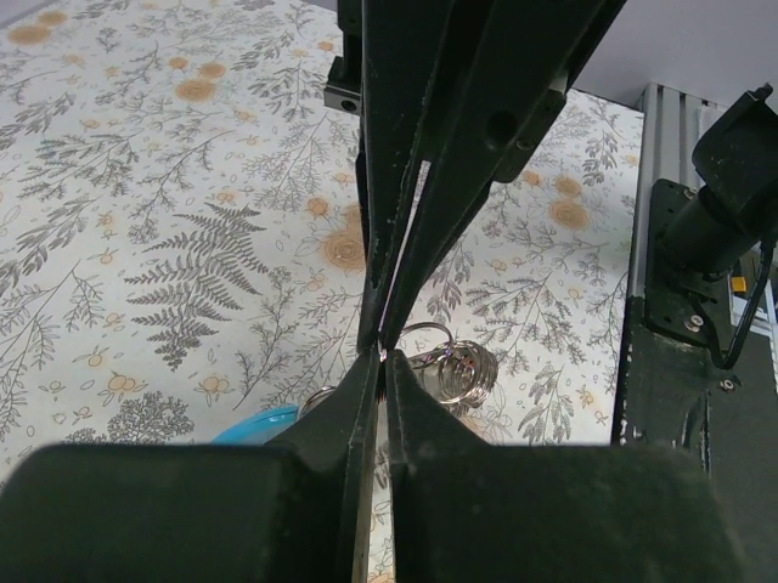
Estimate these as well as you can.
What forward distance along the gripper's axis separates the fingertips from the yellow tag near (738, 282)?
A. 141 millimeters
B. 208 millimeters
B.
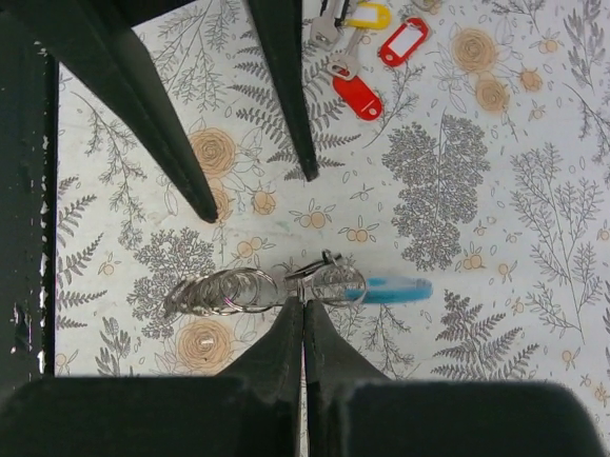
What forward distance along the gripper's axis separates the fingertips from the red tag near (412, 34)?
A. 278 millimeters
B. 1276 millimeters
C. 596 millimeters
A.
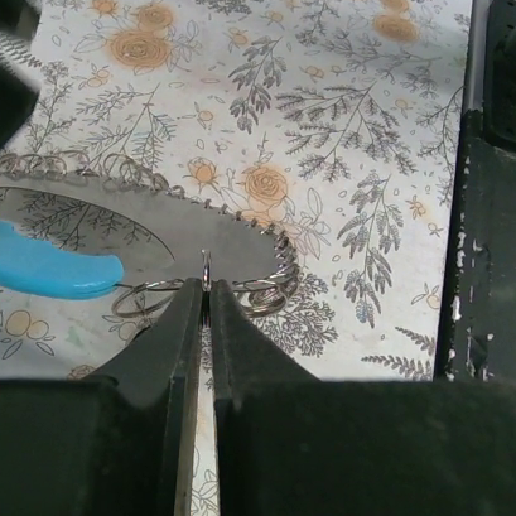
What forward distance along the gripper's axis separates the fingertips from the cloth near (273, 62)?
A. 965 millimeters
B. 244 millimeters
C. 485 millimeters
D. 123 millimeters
B.
